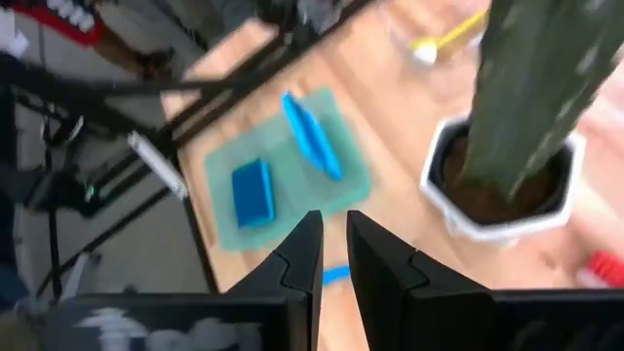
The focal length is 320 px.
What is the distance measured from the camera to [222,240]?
580 mm

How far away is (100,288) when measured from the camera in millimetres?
1762

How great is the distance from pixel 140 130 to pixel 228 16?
1.339 m

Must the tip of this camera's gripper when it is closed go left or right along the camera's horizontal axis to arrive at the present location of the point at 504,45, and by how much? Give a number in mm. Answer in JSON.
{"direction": "right", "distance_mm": 86}

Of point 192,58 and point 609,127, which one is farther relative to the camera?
point 192,58

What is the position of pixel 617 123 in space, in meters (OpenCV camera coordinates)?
(0.382, -0.061, 0.390)

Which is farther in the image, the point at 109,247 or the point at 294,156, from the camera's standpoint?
the point at 109,247

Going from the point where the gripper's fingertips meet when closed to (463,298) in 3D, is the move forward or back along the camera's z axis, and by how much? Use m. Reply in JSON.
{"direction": "back", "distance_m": 0.068}

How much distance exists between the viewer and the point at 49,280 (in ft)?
6.358

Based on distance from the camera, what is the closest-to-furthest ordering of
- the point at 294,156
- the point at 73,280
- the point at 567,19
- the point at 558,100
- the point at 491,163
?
the point at 567,19 → the point at 558,100 → the point at 491,163 → the point at 294,156 → the point at 73,280

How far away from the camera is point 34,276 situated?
2019mm

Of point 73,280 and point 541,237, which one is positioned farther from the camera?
point 73,280

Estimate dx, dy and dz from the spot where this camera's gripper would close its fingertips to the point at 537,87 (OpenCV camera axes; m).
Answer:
(0.109, -0.063, 0.056)

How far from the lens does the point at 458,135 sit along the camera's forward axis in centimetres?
34.4

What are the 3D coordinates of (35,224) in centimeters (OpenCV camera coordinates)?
(-192.6, 36.5, 220.2)

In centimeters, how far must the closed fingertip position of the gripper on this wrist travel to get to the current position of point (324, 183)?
42.0

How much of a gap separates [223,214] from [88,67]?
2.685 metres

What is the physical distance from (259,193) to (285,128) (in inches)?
5.40

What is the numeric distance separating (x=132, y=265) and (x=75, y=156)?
1.095 meters

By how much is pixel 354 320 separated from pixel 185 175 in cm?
44.3

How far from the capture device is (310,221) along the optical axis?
9.4 cm

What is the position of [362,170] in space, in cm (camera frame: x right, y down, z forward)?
(8.3, -0.4, 50.9)

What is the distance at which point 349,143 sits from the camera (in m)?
0.532

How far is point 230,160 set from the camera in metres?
0.628

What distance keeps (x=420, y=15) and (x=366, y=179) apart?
309 mm

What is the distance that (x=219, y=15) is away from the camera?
5.697ft

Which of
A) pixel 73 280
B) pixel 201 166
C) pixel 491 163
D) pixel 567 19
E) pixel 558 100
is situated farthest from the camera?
pixel 73 280
